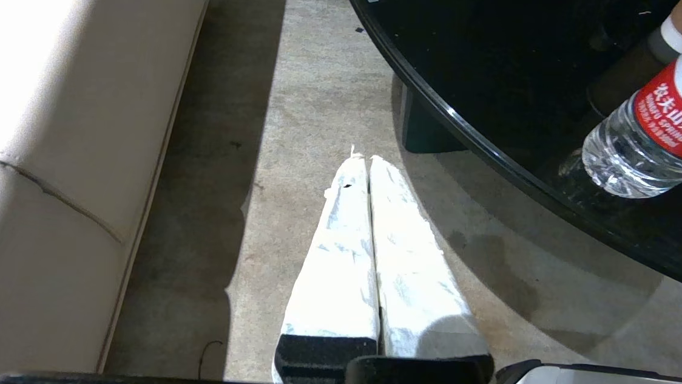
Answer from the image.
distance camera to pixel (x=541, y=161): 317 millimeters.
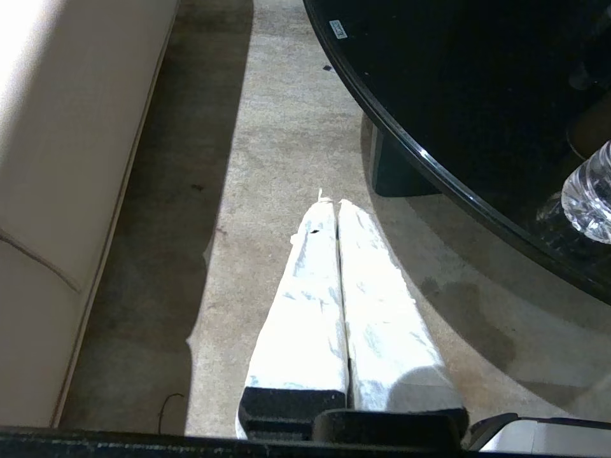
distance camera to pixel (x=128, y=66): 585 millimeters.
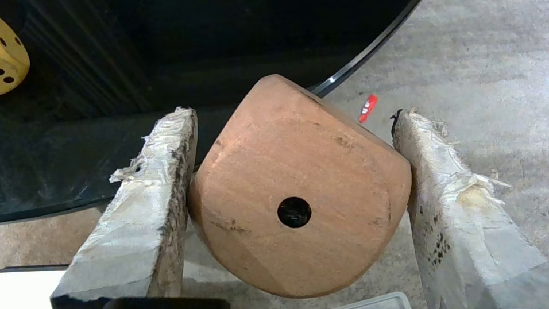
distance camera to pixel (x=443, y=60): 764 millimeters.
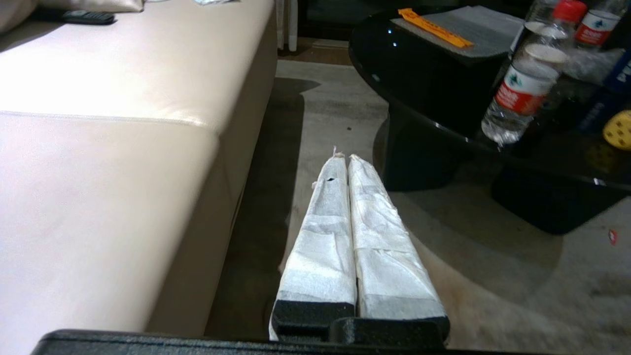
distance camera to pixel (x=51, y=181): 406 millimeters.
